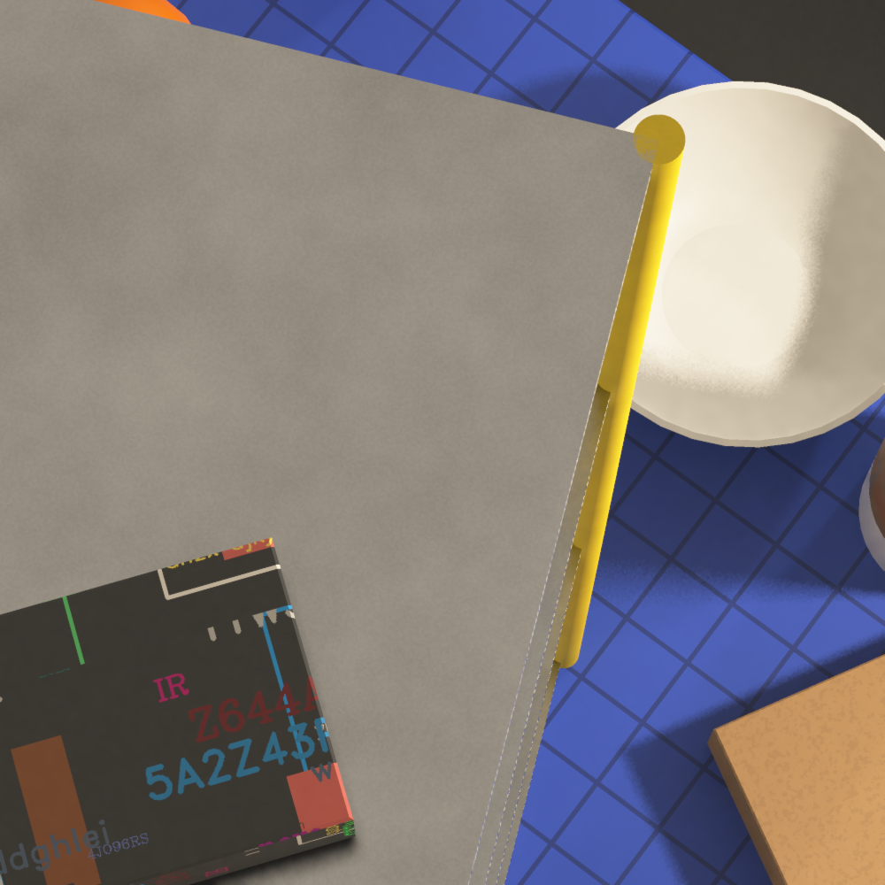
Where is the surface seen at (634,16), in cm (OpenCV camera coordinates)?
(8.7, -19.2, 169.5)

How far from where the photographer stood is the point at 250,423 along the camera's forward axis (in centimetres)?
93.6

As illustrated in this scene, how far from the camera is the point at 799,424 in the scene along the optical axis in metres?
1.615

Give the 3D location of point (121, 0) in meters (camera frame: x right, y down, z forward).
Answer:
(-0.139, -0.191, 1.622)

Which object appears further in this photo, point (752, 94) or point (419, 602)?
point (752, 94)

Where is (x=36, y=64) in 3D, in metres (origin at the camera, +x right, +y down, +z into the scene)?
(-0.104, -0.097, 0.959)

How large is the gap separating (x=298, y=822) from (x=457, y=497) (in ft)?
0.320

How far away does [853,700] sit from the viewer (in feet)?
5.189

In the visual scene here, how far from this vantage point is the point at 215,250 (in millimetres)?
947

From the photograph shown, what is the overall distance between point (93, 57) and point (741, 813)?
0.725m

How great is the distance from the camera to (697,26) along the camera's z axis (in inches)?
95.41

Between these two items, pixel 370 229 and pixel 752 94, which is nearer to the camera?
pixel 370 229

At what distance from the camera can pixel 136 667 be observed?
2.926 ft

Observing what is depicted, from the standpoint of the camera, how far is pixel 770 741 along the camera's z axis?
1.577 m

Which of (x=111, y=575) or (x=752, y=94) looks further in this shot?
(x=752, y=94)

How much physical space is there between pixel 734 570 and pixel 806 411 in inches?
2.98

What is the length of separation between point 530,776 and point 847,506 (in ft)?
0.606

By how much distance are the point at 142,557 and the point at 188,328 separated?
0.060 m

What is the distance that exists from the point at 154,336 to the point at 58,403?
1.15 inches

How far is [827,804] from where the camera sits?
1.571m

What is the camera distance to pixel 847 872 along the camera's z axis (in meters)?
1.564
